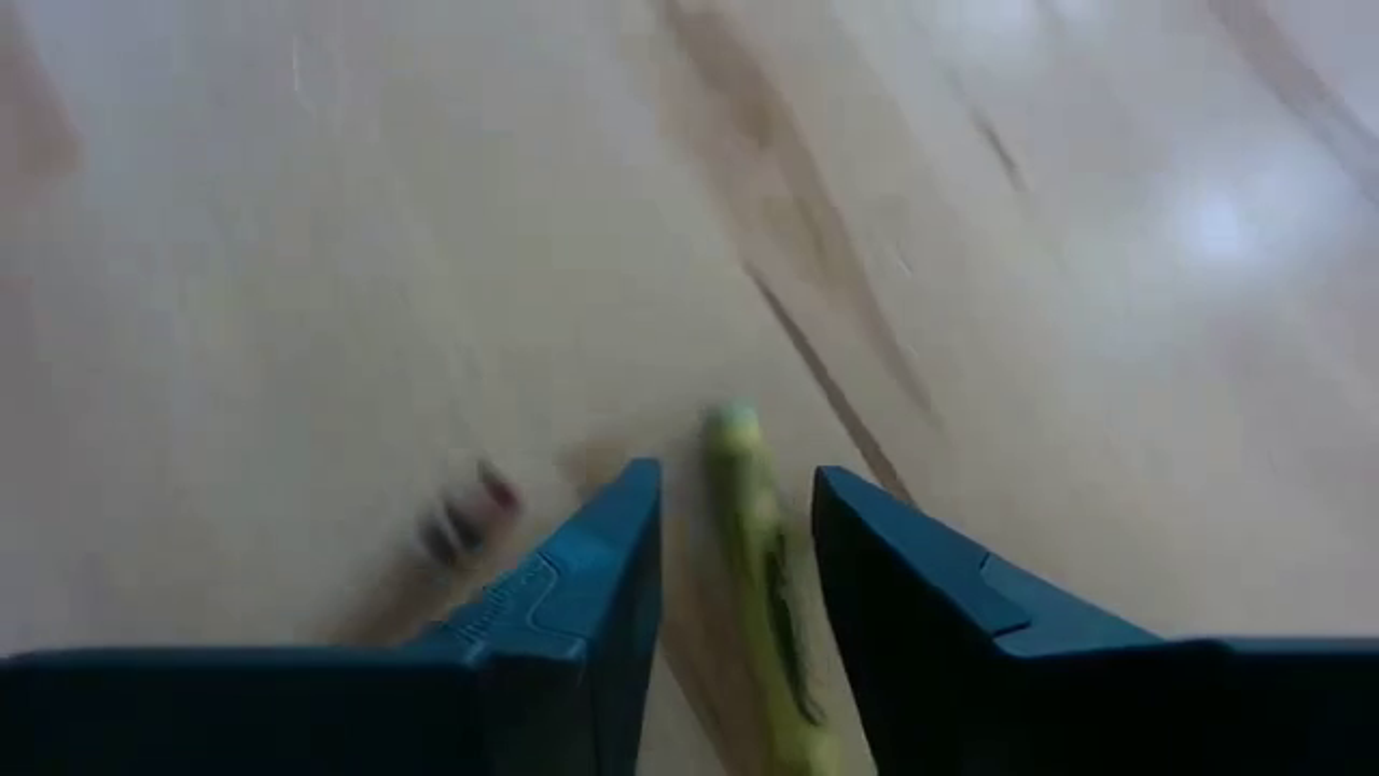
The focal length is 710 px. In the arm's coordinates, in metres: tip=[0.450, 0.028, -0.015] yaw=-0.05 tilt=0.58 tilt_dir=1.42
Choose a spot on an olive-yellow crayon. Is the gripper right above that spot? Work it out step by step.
Olive-yellow crayon: pixel (753, 537)
Where the gripper would land: (756, 506)
Offset right in the picture ≈ -0.003 m
Offset up in the picture ≈ -0.005 m
Picture right, in the arm's axes = (cos(yaw), sin(yaw)) = (cos(-0.05), sin(-0.05)) = (0.999, -0.050)
Picture up, in the arm's axes = (-sin(yaw), cos(yaw)) = (0.050, 0.999)
Move = offset right × picture right + offset up × picture up = -0.003 × (0.999, -0.050) + (-0.005) × (0.050, 0.999) = (-0.003, -0.005) m
Target = tip + move = (0.450, 0.028) + (-0.003, -0.005) = (0.447, 0.023) m
Length of the move = √((-0.003)² + (-0.005)²) = 0.006 m
Lined up (within 0.02 m)? 0.006 < 0.02, so yes
